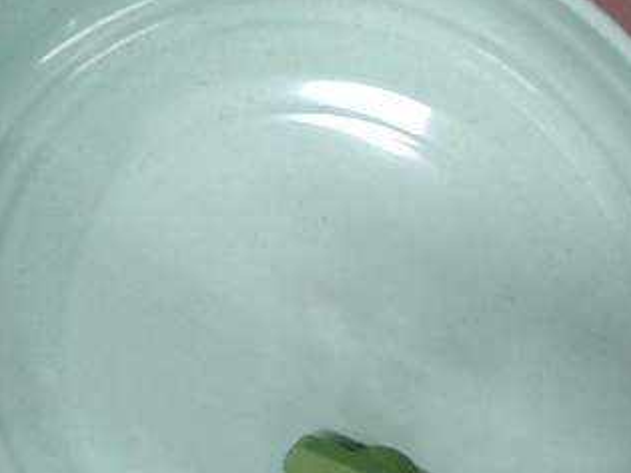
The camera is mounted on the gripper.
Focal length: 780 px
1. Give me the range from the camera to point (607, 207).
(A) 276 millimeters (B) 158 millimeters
(B)
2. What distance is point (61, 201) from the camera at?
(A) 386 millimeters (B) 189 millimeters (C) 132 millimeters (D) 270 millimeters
(B)
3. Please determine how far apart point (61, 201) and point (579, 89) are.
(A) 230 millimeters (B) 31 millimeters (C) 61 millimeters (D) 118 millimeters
(D)
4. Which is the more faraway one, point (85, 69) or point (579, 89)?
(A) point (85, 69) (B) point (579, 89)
(A)
